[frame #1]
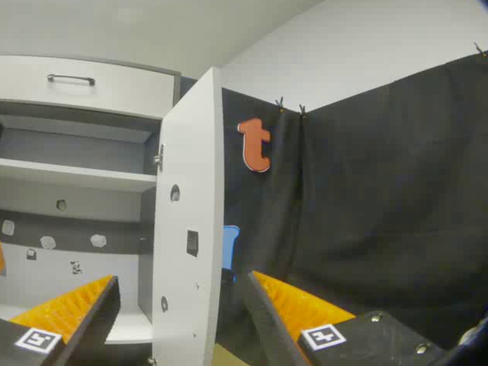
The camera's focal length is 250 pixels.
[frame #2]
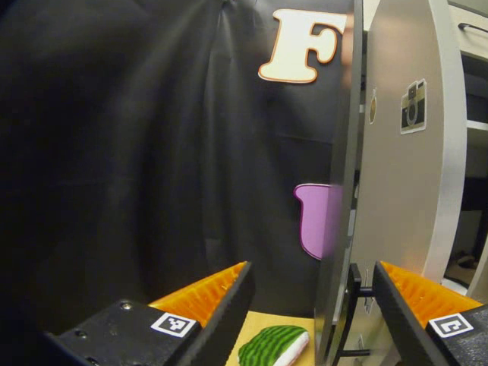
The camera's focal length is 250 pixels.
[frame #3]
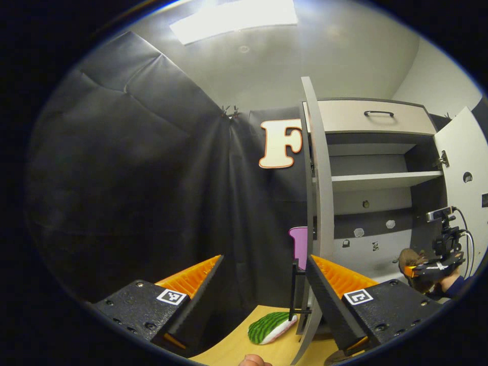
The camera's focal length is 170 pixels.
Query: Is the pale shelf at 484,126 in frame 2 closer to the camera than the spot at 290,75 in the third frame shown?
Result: yep
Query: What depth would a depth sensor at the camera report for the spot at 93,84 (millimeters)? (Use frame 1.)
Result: 439
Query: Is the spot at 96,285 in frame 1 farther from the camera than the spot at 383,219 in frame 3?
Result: nope
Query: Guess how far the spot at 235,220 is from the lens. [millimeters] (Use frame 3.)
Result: 828
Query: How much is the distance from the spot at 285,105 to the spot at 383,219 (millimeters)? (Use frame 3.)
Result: 894
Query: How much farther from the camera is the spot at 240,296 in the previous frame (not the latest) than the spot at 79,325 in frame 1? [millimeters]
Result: 52
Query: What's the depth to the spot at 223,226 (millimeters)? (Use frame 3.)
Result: 736
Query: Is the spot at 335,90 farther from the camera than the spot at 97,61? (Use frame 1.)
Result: yep
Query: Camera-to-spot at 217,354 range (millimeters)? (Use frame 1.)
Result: 867
